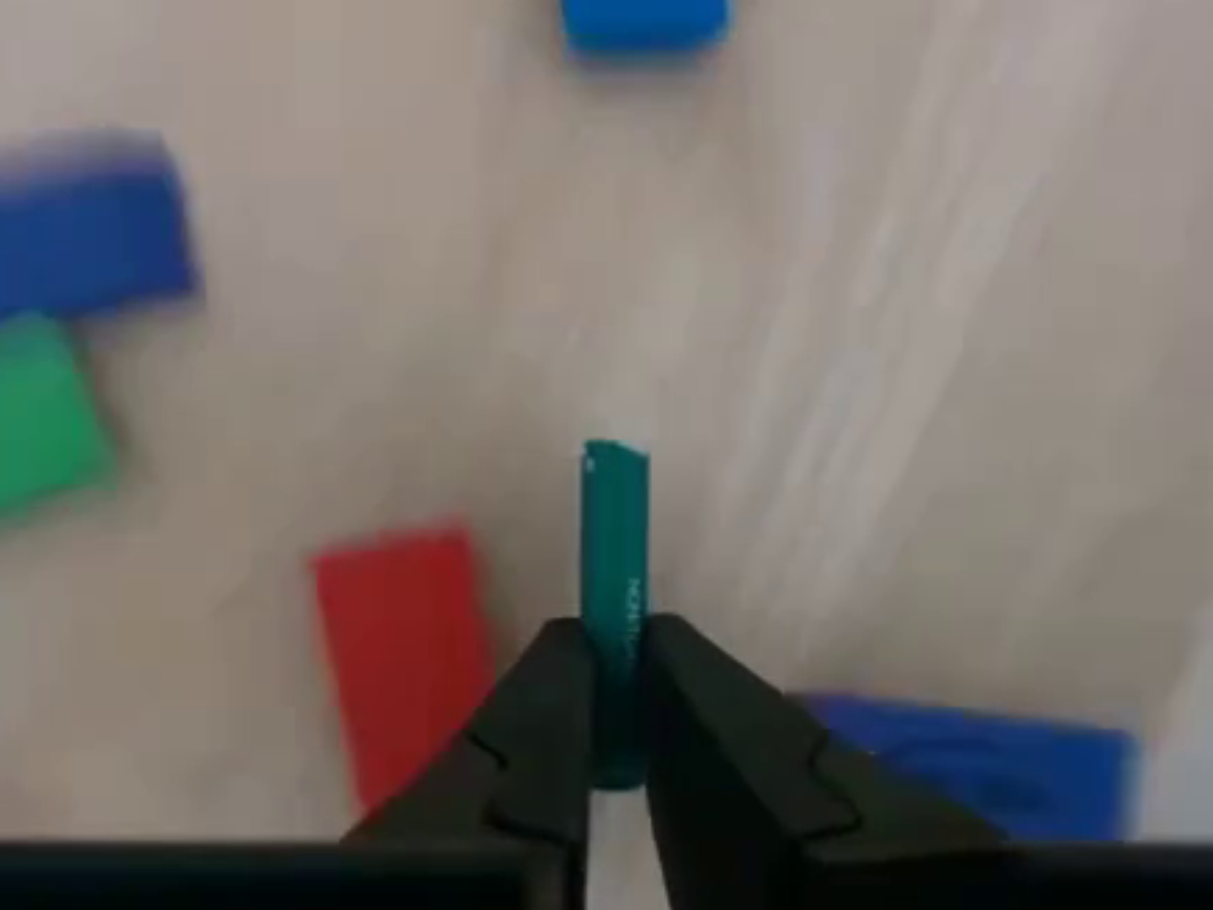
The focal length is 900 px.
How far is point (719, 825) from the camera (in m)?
0.072
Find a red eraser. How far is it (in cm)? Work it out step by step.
Location: (402, 621)
Opposite edges: (335, 680), (488, 652)
Size in the image = sqrt((488 - 335)^2 + (680 - 652)^2) = 156 px
Actual size ≈ 1.9 cm
Distance from the camera = focal length * actual size / size in the image = 900 * 1.9 / 156 = 11.0 cm
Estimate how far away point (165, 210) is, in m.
0.116
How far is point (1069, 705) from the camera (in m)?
0.124
